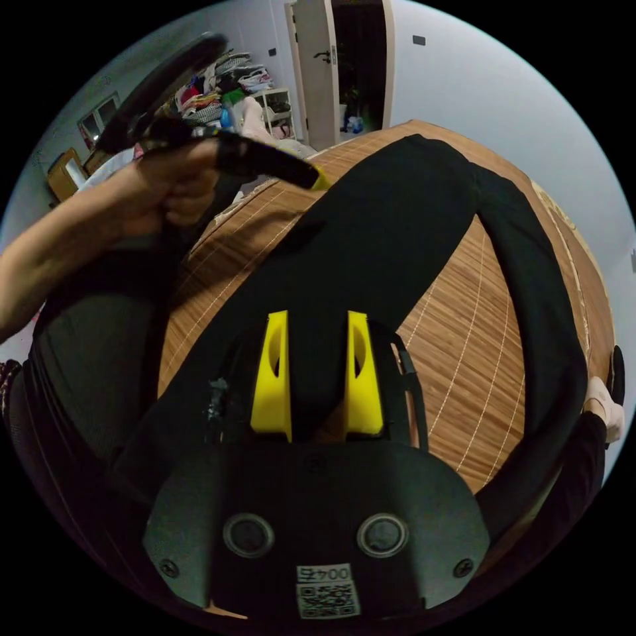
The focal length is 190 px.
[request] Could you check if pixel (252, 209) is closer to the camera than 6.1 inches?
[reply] No.
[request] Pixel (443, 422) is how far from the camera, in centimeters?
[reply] About 17.7 centimeters.
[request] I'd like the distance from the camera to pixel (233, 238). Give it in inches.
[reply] About 11.9 inches.
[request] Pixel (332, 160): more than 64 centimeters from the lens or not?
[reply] No.
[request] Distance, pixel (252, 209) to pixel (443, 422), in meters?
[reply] About 0.484 meters.
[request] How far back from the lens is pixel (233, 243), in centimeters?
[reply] About 29.8 centimeters.
